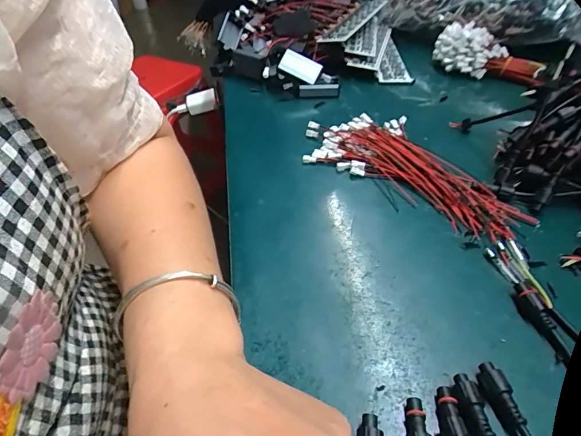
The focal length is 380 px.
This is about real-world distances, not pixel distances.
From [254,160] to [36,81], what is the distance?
0.727 ft

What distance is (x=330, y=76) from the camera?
18.45 inches

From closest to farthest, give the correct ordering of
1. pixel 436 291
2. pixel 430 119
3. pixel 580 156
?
1. pixel 436 291
2. pixel 580 156
3. pixel 430 119

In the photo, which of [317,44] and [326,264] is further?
[317,44]

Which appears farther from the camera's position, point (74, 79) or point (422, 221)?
point (422, 221)

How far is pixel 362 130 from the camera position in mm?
390

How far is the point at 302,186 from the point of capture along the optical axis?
0.351 metres

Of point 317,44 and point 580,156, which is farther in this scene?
point 317,44

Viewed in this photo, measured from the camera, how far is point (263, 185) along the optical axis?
1.160 ft

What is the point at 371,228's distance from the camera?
0.310 meters

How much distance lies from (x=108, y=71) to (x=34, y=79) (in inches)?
1.73

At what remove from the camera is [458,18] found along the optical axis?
512 millimetres

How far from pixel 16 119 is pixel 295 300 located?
0.603ft

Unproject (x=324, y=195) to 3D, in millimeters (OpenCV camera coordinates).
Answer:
(30, -19, 340)

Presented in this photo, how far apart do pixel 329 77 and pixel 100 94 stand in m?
0.312

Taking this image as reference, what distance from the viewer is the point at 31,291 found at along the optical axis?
0.481 ft

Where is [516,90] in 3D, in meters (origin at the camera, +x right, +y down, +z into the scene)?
(0.264, -0.148, 0.449)

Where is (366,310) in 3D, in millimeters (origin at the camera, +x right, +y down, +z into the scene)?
(50, 61, 253)

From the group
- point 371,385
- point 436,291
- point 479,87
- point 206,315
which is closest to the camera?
point 206,315

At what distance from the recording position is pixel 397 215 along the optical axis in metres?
0.319

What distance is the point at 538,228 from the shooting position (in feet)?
0.972

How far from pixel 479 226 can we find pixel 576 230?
6.9 cm

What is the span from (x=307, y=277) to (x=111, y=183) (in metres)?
0.147
